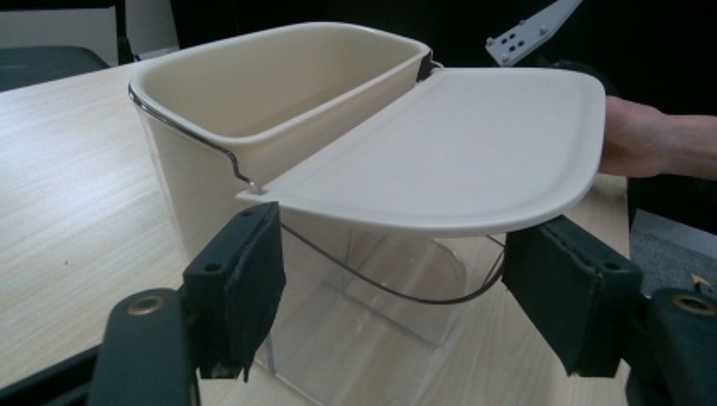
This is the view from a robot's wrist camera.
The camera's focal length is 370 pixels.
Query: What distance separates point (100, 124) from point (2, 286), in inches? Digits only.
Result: 7.9
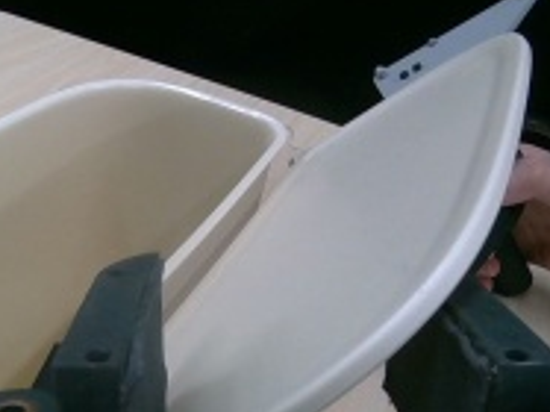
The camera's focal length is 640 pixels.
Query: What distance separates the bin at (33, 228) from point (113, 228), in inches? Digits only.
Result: 1.7
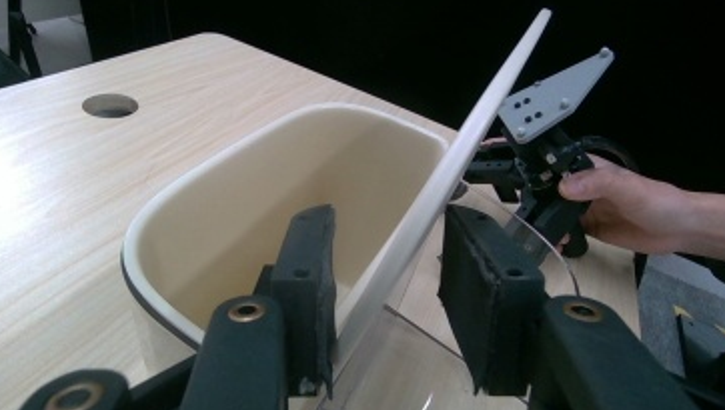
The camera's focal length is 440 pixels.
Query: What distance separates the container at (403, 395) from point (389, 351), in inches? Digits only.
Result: 1.2
